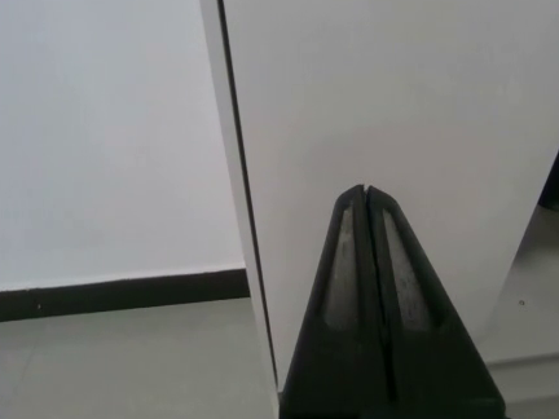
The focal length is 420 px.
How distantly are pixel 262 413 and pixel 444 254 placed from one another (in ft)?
1.415

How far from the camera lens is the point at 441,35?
0.248 meters

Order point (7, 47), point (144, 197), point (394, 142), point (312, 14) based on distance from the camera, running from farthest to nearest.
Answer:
point (144, 197) → point (7, 47) → point (394, 142) → point (312, 14)

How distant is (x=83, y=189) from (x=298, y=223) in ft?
1.484

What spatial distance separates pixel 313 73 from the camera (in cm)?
25.7

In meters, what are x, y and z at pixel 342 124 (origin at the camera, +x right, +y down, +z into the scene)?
(0.042, -0.056, 0.281)

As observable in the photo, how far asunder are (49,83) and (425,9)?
494 mm

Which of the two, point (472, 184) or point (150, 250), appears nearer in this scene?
point (472, 184)

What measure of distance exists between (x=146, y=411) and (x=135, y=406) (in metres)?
0.022

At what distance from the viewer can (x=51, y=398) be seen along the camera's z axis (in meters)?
0.709

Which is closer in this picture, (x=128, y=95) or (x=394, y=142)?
(x=394, y=142)

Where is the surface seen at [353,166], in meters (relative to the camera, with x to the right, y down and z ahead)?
(0.054, -0.031, 0.302)

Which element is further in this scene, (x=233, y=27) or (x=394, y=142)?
(x=394, y=142)

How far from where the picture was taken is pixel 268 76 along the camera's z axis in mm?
256

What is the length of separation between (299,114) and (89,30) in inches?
14.75

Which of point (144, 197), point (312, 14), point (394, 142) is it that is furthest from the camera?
point (144, 197)

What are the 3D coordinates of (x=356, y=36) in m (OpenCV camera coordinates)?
(0.045, -0.101, 0.245)

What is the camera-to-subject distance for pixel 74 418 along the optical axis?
683 millimetres

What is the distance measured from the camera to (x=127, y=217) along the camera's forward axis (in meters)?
0.698

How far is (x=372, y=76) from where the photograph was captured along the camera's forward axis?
0.262 metres

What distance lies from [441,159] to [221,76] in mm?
168

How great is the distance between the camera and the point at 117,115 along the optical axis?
0.594 meters

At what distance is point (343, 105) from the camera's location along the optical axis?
27.2cm
